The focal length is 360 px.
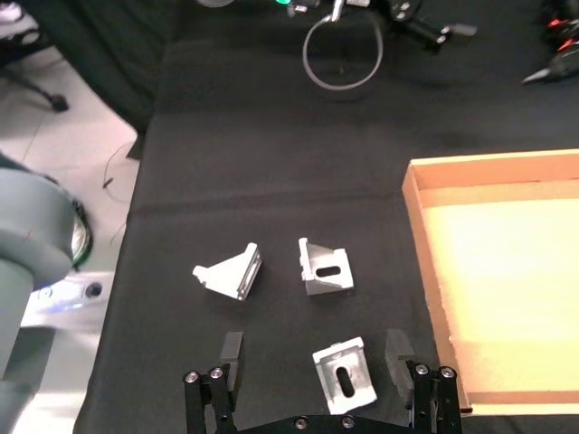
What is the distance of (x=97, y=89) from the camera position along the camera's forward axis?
115.5cm

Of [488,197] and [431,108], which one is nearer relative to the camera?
[488,197]

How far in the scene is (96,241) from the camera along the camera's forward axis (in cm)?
117.3

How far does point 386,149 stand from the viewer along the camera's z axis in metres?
0.370

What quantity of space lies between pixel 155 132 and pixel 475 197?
344 millimetres

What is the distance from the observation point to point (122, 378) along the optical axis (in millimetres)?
277

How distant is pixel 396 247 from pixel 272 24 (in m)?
0.355

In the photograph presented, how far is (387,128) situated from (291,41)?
0.188 m

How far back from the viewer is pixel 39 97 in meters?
1.568

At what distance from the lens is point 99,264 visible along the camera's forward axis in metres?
1.132

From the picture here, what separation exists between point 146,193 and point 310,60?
0.256 m

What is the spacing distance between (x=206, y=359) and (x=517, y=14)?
0.559 m

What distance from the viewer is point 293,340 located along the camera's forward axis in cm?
28.2

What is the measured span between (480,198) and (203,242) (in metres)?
0.264

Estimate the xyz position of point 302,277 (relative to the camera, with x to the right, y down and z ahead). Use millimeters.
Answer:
(12, 50, 303)

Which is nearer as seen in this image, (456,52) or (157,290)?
(157,290)

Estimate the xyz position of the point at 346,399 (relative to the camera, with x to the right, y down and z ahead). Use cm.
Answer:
(4.1, 12.9, 25.2)

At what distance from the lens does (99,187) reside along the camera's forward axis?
50.68 inches

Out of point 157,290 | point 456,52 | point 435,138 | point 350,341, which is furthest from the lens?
point 456,52

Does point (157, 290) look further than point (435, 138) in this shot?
No

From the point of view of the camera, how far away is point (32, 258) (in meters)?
0.371

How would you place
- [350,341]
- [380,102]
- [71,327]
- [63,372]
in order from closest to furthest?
1. [350,341]
2. [380,102]
3. [63,372]
4. [71,327]

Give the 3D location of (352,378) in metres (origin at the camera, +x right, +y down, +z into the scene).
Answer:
(0.046, 0.116, 0.256)
